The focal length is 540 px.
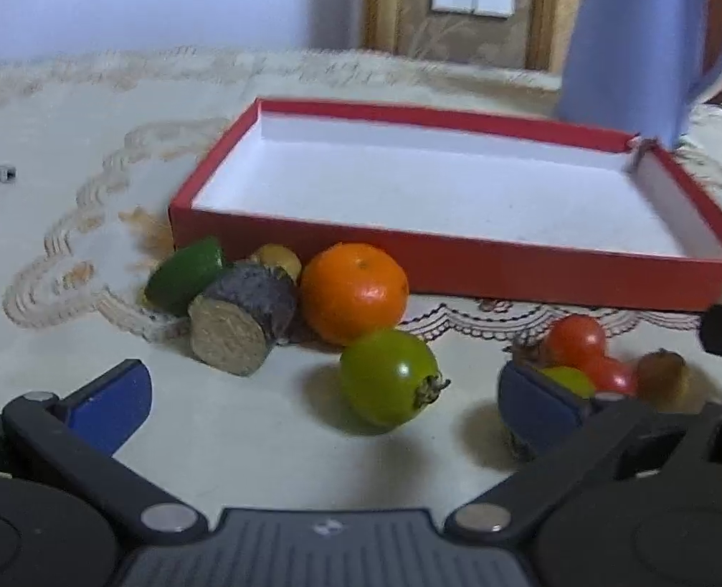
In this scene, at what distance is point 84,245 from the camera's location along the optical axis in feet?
0.860

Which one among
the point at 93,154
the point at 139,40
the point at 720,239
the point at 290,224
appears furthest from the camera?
the point at 139,40

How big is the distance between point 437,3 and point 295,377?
2.930ft

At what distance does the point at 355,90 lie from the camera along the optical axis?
53.6 centimetres

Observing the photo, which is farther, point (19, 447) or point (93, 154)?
point (93, 154)

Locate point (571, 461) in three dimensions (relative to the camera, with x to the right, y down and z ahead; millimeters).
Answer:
(32, 26, 75)

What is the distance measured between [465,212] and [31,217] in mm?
270

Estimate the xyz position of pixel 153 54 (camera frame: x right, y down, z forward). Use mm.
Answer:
(-284, -322, 641)

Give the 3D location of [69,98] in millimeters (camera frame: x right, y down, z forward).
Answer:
(-310, -202, 482)

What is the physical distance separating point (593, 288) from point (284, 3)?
0.891 m

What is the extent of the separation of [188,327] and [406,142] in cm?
24.1

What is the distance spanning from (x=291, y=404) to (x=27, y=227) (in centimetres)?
20.7

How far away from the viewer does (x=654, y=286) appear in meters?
0.240

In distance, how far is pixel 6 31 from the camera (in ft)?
2.529

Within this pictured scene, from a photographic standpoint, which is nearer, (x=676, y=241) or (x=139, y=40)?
(x=676, y=241)

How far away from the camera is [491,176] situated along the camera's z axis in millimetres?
367

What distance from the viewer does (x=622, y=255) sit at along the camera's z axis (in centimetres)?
23.0

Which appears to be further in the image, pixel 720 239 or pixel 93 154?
pixel 93 154

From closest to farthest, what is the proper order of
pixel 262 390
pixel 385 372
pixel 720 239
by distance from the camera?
pixel 385 372, pixel 262 390, pixel 720 239

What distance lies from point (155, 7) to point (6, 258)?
80.3 centimetres

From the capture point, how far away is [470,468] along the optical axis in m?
0.177

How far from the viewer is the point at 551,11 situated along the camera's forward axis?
3.036 feet

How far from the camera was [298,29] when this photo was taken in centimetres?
93.8
